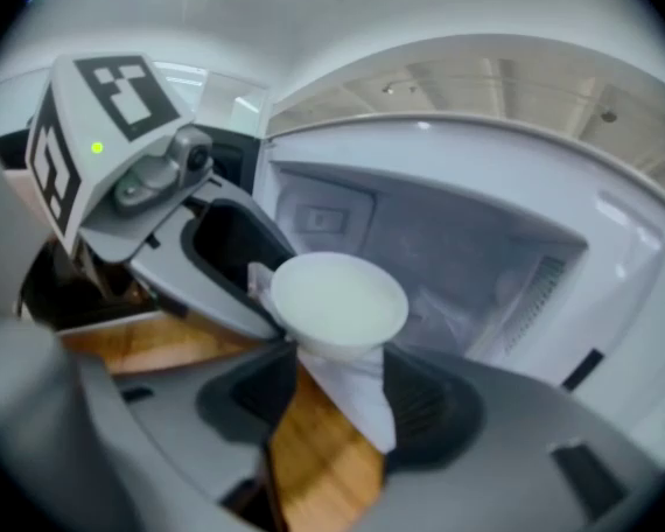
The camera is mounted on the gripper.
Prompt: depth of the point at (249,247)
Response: 0.150 metres

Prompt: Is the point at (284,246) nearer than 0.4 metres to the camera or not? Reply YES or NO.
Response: YES

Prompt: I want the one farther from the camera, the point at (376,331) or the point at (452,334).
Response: The point at (452,334)

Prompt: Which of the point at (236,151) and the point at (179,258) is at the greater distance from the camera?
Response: The point at (236,151)

